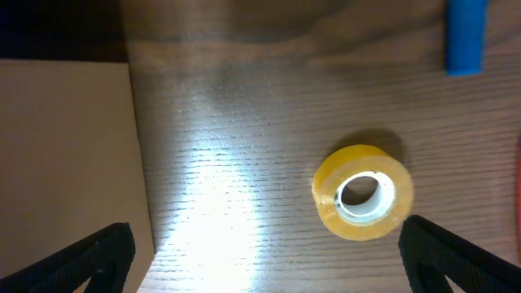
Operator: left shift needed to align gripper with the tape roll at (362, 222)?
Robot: no
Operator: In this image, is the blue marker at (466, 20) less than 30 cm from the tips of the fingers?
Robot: yes
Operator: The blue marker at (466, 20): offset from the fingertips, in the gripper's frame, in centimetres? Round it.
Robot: 10 to the right / 7 up / 7 forward
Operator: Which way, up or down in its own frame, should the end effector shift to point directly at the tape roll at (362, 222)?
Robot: down
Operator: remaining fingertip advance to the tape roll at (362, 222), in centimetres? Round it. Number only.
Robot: 5
